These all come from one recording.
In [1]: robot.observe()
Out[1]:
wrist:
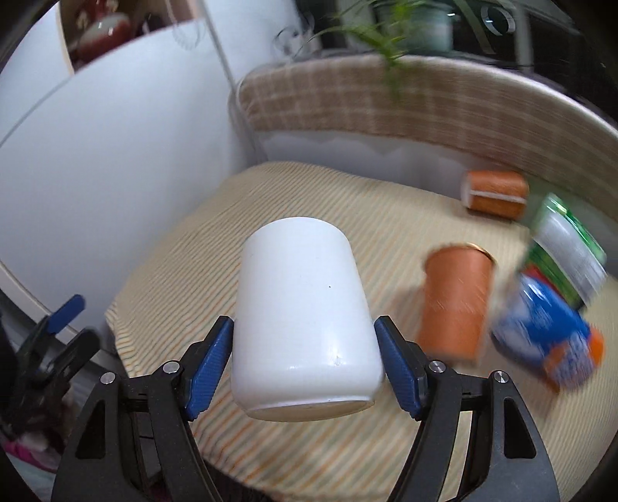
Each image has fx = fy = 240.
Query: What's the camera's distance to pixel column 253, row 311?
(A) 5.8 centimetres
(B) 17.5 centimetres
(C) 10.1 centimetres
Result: (C) 10.1 centimetres
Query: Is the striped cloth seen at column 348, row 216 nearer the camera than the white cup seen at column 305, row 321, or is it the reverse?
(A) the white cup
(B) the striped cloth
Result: (A) the white cup
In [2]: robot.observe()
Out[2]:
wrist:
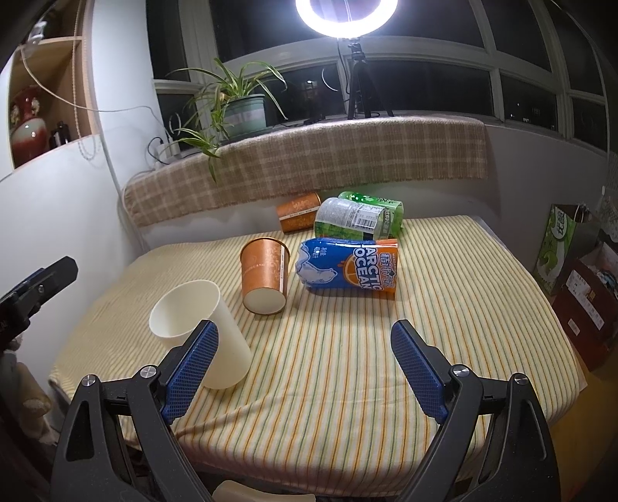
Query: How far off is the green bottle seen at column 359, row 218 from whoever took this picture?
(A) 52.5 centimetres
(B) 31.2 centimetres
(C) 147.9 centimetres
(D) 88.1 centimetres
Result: (B) 31.2 centimetres
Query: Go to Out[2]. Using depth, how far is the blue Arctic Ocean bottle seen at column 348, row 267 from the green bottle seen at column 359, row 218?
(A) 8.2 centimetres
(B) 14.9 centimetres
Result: (A) 8.2 centimetres
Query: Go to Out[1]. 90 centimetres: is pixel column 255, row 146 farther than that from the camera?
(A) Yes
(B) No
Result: (B) No
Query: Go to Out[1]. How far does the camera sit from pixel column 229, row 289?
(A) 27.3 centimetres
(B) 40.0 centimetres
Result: (A) 27.3 centimetres
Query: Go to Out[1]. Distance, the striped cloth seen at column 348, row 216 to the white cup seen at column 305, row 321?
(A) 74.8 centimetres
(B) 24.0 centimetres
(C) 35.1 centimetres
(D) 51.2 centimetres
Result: (B) 24.0 centimetres
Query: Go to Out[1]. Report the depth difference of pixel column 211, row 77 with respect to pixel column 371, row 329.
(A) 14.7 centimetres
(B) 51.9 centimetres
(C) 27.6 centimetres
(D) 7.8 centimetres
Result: (C) 27.6 centimetres
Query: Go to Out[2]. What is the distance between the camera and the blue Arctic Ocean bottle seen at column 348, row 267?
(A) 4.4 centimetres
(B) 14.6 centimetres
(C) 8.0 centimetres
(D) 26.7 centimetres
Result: (D) 26.7 centimetres
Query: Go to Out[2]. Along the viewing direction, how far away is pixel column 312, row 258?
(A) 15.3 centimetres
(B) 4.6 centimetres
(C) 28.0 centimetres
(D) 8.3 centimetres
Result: (C) 28.0 centimetres
